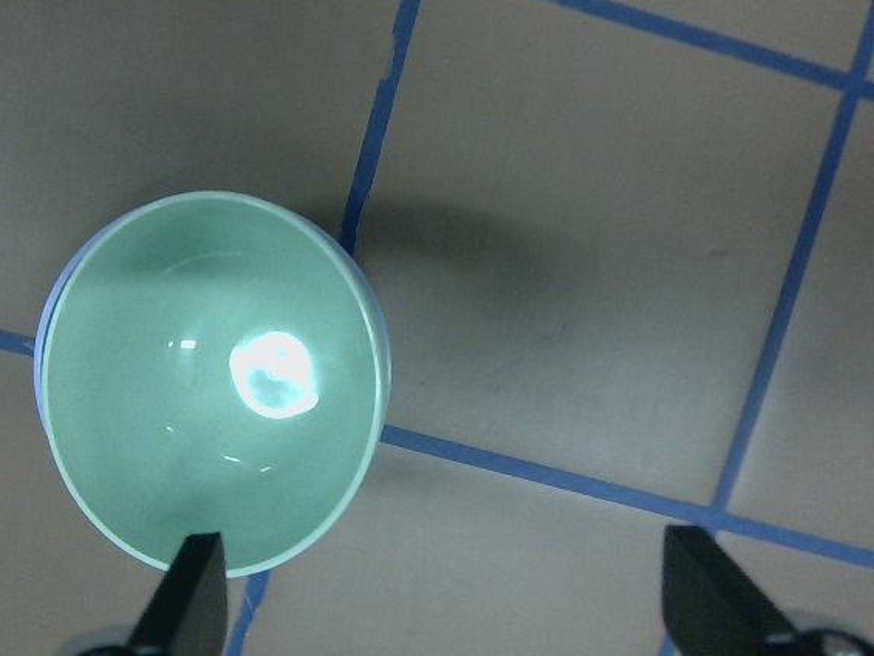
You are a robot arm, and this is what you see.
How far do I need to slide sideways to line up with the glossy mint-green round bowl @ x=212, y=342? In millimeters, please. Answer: 100 mm left
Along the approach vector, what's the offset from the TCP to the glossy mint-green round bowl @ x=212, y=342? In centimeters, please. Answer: 20.5 cm
